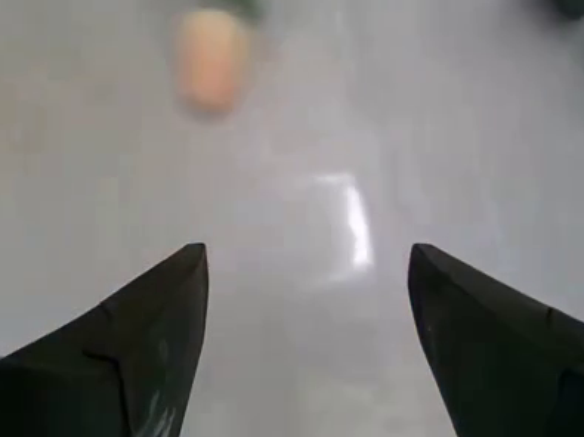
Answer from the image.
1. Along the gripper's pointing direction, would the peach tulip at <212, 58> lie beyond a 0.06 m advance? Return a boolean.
true
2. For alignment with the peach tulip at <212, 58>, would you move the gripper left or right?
Left!
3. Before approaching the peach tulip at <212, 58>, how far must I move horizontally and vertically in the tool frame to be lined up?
Left: 0.036 m, up: 0.033 m
